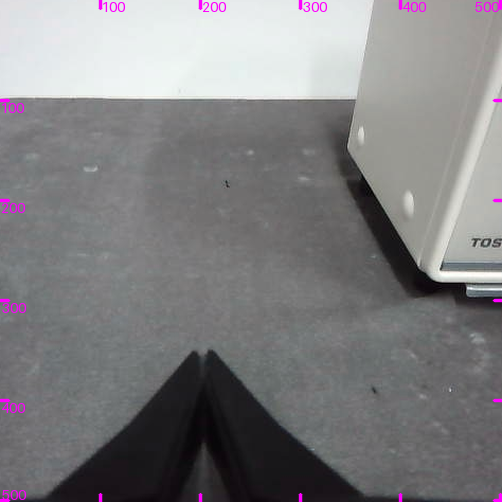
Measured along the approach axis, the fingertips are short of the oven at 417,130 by 211 millimetres.
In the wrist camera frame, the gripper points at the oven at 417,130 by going up.
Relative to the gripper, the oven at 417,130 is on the right.
